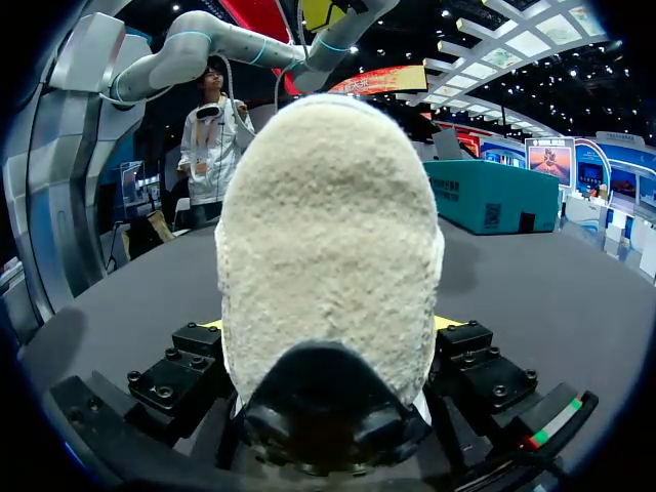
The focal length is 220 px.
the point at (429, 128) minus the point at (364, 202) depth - 88.9in.
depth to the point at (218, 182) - 45.3in.
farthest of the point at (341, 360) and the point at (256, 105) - The point at (256, 105).
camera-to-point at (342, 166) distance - 2.1in.
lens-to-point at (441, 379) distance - 2.5in.
